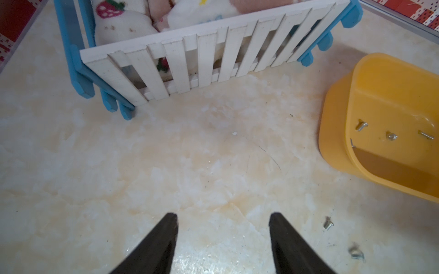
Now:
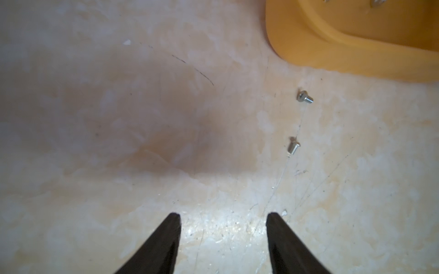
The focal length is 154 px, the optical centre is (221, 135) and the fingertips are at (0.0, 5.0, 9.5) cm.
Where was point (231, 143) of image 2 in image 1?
[285, 211]
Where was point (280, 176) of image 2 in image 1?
[316, 244]
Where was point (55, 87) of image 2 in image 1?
[189, 152]
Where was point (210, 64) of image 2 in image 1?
[280, 155]
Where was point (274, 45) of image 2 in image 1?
[322, 153]
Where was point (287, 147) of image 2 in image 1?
[323, 223]
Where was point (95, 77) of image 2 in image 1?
[213, 150]
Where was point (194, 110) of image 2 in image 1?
[265, 183]
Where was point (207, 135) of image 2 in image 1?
[271, 202]
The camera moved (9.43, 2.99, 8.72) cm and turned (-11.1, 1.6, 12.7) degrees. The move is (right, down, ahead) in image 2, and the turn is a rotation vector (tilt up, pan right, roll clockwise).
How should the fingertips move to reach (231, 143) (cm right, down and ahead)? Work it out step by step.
In image 1: (285, 211)
Lens distortion: small
With the camera's turn undone = (285, 211) rotated by (11.1, -1.6, -12.7) degrees = (287, 162)
Disparity in x = 287 - 231 = 56 px
Pixels from centre = 287 - 221 = 66 px
Depth = (focal length · move right - pixels from centre · move ahead) / disparity = (154 · 9.43 - 66 · 8.72) / 56 = (1452.22 - 575.52) / 56 = 876.7 / 56 = 15.7 cm
Right of the camera = (x - centre x) · depth / focal length = (231 - 221) · 15.7 / 154 = 1.0 cm
Down from the camera = (y - centre y) · depth / focal length = (143 - 135) · 15.7 / 154 = 0.8 cm
Offset = (right, down, depth) - fingertips = (1.0, 0.8, 15.7) - (0.0, 5.0, 9.5) = (1.0, -4.2, 6.2) cm
Between the fingers? no
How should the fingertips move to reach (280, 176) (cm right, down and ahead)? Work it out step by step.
In image 1: (316, 244)
Lens distortion: small
With the camera's turn undone = (316, 244) rotated by (11.1, -1.6, -12.7) degrees = (318, 183)
Disparity in x = 318 - 280 = 38 px
Pixels from centre = 318 - 221 = 97 px
Depth = (focal length · move right - pixels from centre · move ahead) / disparity = (154 · 9.43 - 97 · 8.72) / 38 = (1452.22 - 845.84) / 38 = 606.38 / 38 = 16.0 cm
Right of the camera ≈ 6.1 cm
Down from the camera ≈ 4.0 cm
Offset = (right, down, depth) - fingertips = (6.1, 4.0, 16.0) - (0.0, 5.0, 9.5) = (6.1, -1.0, 6.5) cm
Between the fingers? no
